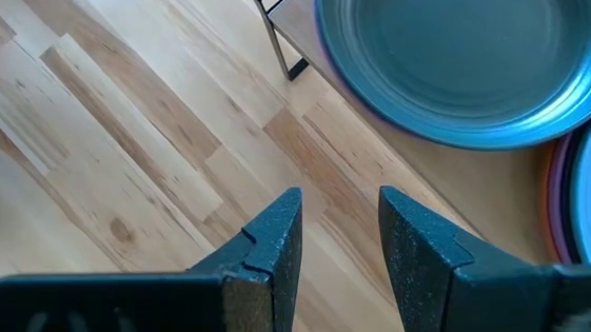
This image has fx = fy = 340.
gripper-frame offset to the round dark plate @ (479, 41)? 9.8 cm to the right; 3.9 cm up; 13.4 cm forward
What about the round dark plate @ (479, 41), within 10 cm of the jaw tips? no
